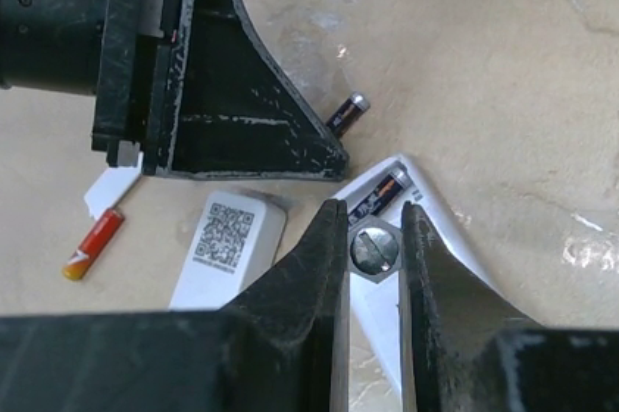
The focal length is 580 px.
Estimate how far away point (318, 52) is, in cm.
30.7
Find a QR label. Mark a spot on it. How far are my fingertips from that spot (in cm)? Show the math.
Where the fingertips would meet: at (376, 217), depth: about 14.9 cm
QR label: at (221, 242), depth: about 26.5 cm
Ahead = object depth - fingertip depth = 26.5 - 14.9 = 11.6 cm
Right of the fingertips: about -7.2 cm
Down from the fingertips: about 2.6 cm
Straight-line distance = sqrt(ahead^2 + right^2 + down^2) = sqrt(11.6^2 + (-7.2)^2 + 2.6^2) = 13.9 cm
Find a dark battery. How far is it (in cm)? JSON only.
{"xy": [397, 181], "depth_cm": 24.8}
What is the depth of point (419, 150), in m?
0.266
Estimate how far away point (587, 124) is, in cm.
24.1
